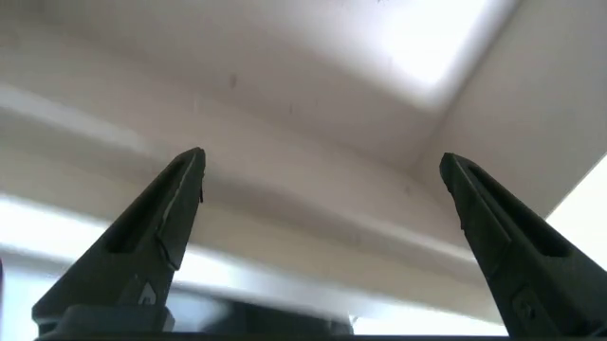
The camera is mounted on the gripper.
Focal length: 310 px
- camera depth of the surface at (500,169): 20.8 cm.
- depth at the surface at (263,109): 26.1 cm.
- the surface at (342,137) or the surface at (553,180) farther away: The surface at (342,137).
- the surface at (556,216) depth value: 17.2 cm.
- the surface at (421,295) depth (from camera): 16.0 cm.
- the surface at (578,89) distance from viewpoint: 17.9 cm.
